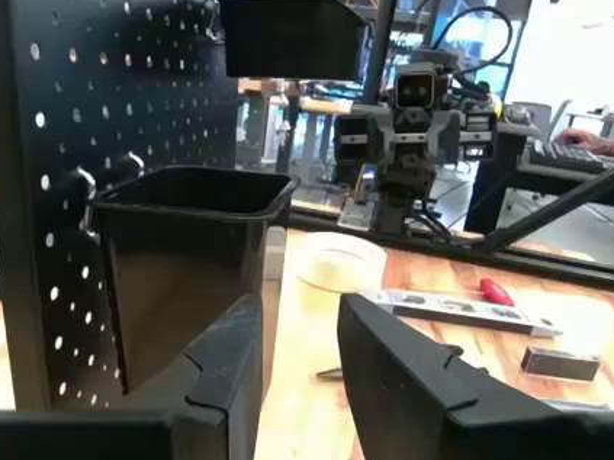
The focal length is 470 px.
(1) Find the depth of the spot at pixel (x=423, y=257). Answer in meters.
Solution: The camera sees the spot at pixel (x=423, y=257) at a depth of 0.691 m.
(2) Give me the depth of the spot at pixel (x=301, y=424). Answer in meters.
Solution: The image puts the spot at pixel (x=301, y=424) at a depth of 0.322 m.
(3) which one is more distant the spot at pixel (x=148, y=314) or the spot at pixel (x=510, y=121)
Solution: In this photo, of the spot at pixel (x=148, y=314) and the spot at pixel (x=510, y=121), the more distant one is the spot at pixel (x=510, y=121).
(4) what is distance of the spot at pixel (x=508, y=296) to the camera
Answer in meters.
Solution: The spot at pixel (x=508, y=296) is at a depth of 0.568 m.
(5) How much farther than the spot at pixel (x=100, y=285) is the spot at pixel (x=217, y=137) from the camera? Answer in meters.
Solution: The distance from the camera to the spot at pixel (x=217, y=137) minus the distance to the spot at pixel (x=100, y=285) comes out to 0.168 m.
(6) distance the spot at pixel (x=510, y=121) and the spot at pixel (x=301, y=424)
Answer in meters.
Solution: Between the spot at pixel (x=510, y=121) and the spot at pixel (x=301, y=424), the distance is 1.095 m.
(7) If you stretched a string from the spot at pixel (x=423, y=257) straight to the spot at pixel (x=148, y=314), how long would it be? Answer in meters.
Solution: The direct distance between the spot at pixel (x=423, y=257) and the spot at pixel (x=148, y=314) works out to 0.533 m.
